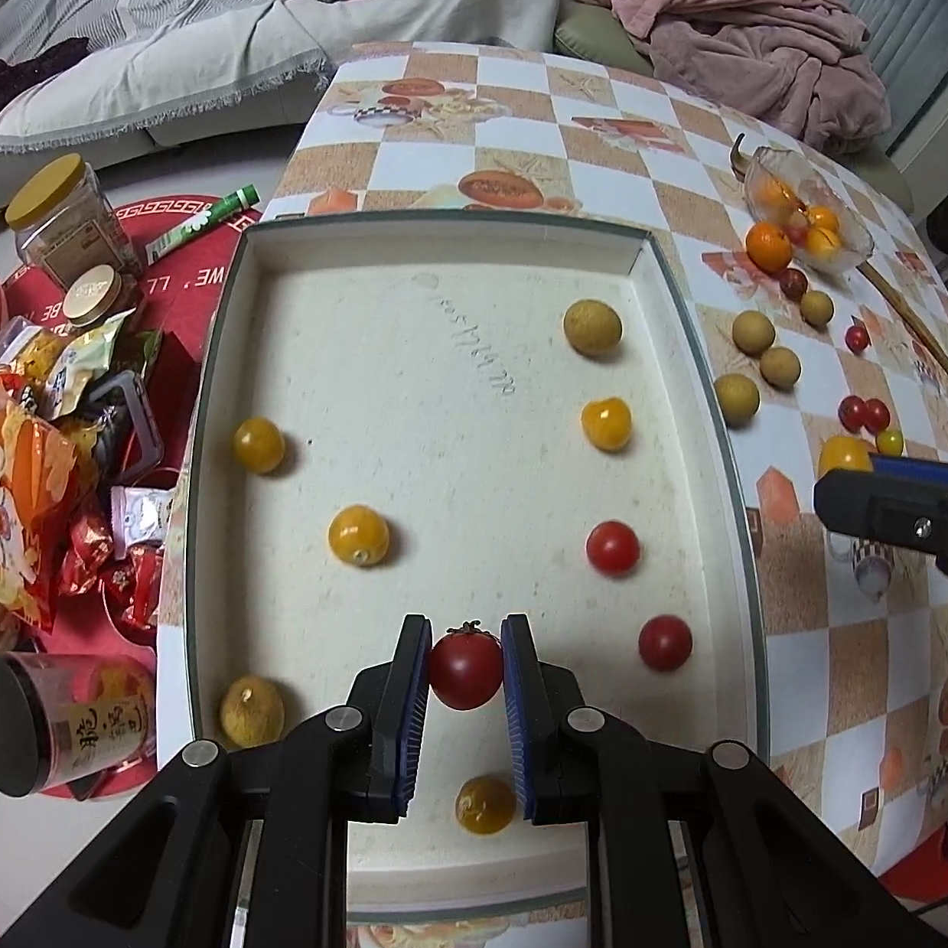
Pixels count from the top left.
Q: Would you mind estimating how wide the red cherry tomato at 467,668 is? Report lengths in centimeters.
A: About 2.0 cm.
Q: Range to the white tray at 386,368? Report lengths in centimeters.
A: About 19.9 cm.
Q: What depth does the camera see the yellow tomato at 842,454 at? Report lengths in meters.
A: About 0.107 m.
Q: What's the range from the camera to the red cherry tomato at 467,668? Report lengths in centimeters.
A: About 10.9 cm.
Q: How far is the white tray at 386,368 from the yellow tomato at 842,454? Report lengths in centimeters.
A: About 17.9 cm.
